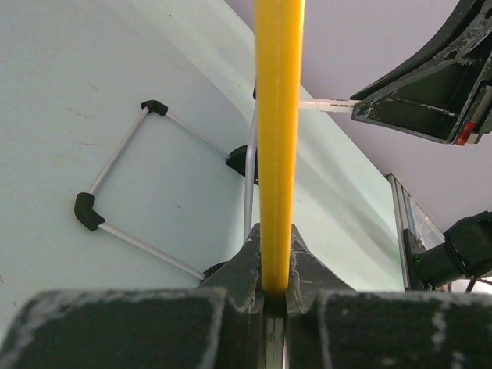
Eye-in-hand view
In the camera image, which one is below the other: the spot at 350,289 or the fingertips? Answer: the spot at 350,289
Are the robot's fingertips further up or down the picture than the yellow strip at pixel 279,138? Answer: down
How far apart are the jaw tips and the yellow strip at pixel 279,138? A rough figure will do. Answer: 0.09 meters
